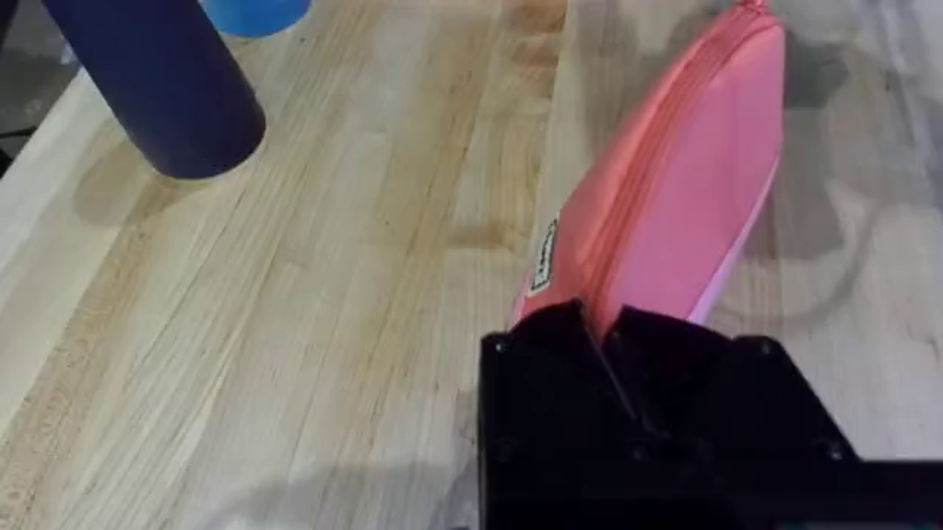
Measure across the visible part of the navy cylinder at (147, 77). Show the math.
Actual size ≈ 6.7 cm
Edges: (108, 103), (217, 33)
Apparent size = √((217 - 108)² + (103 - 33)²) = 130 px
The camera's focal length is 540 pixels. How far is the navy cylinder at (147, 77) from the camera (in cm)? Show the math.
Distance = focal length · actual size / apparent size = 540 · 6.7 / 130 = 27.8 cm
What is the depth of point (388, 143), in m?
0.333
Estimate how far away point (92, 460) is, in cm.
24.8
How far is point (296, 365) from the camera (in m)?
0.268
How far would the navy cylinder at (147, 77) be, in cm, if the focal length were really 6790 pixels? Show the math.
Distance = focal length · actual size / apparent size = 6790 · 6.7 / 130 = 349.9 cm
